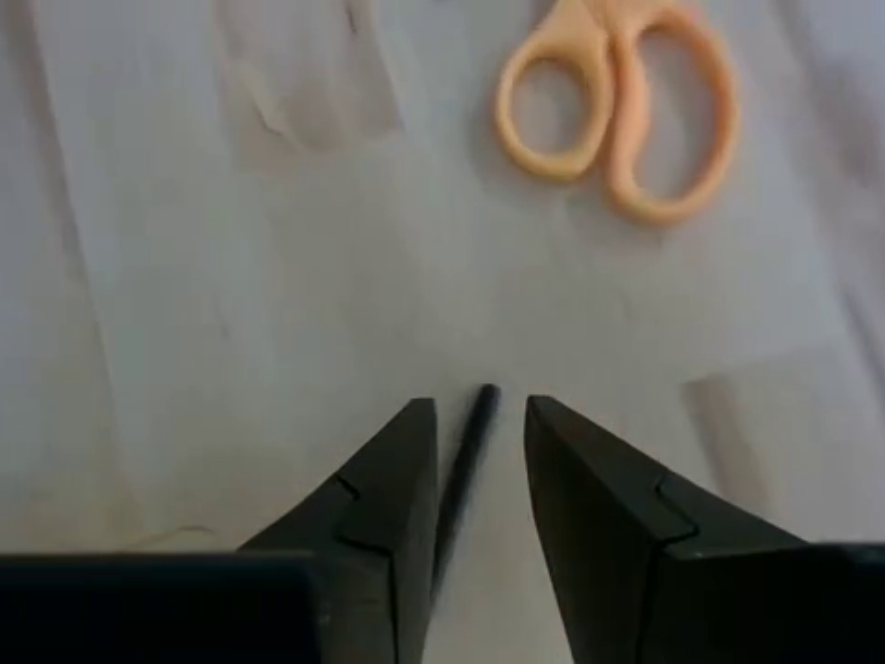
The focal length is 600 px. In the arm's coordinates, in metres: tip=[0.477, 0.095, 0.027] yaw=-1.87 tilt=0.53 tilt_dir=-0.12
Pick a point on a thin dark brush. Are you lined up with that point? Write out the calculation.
Thin dark brush: at (469, 454)
Where the gripper would land: (497, 434)
Gap right in the picture ≈ -0.006 m
Gap up in the picture ≈ -0.005 m
Picture right, in the arm's axes = (cos(yaw), sin(yaw)) = (cos(-1.87), sin(-1.87)) = (-0.295, -0.956)
Picture up, in the arm's axes = (-sin(yaw), cos(yaw)) = (0.956, -0.295)
Move = gap right * picture right + gap up * picture up = -0.006 * (-0.295, -0.956) + (-0.005) * (0.956, -0.295) = (-0.003, 0.007) m
Goal = tip + move = (0.477, 0.095) + (-0.003, 0.007) = (0.474, 0.102) m
Length of the move = sqrt((-0.003)^2 + 0.007^2) = 0.008 m
Lined up (within 0.02 m)? 0.008 < 0.02, so yes
